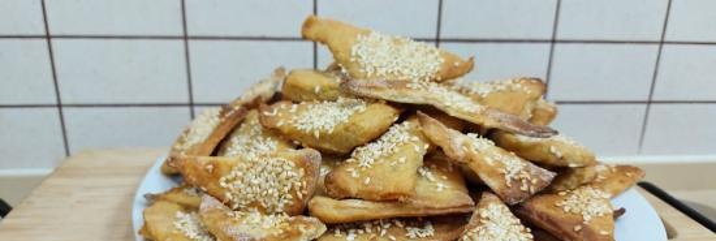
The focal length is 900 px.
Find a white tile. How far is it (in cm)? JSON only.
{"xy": [121, 70], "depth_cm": 63.2}
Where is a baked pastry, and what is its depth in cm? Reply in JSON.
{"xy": [443, 104], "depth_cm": 46.3}
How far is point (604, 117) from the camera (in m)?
0.69
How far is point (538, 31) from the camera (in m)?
0.65
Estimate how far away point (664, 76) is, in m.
0.67
